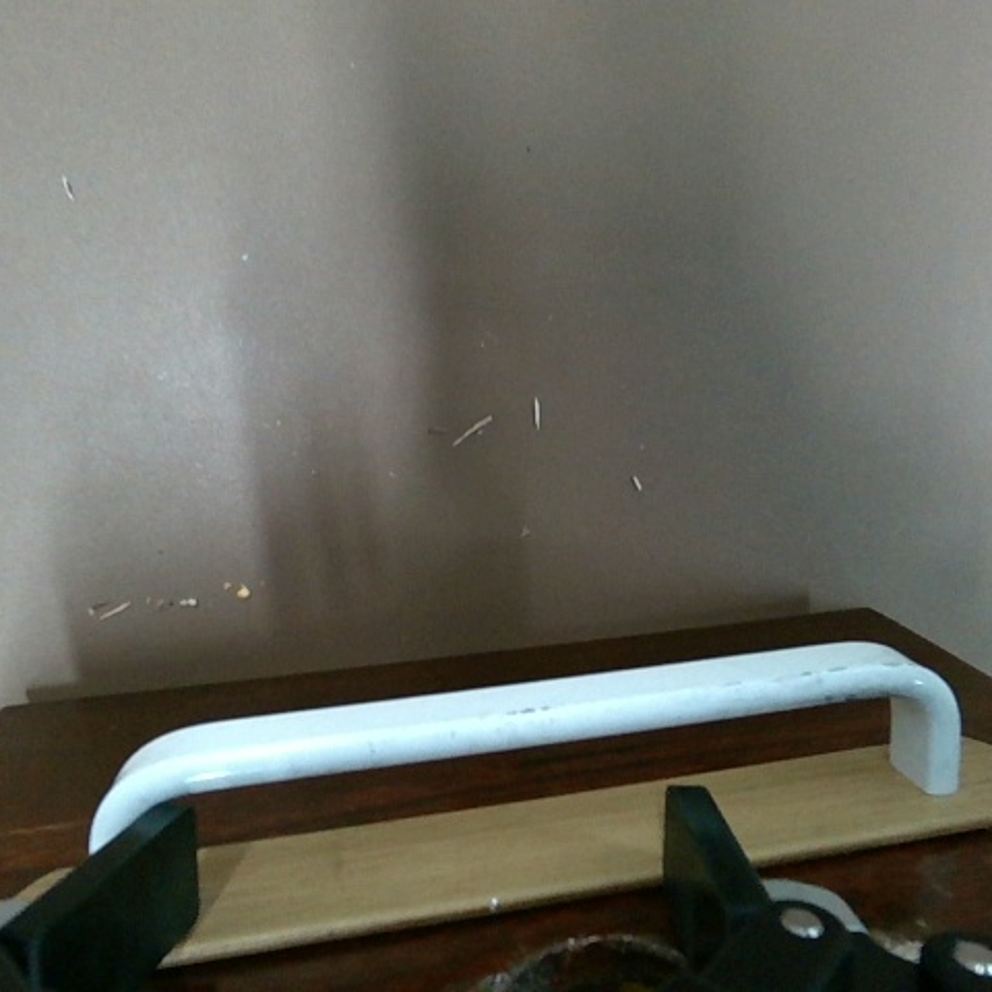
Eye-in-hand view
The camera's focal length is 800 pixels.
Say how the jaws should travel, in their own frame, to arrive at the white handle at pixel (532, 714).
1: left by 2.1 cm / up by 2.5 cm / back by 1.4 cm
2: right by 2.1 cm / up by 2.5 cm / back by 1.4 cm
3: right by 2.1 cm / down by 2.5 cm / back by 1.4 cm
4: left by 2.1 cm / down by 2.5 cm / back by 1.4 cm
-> 2
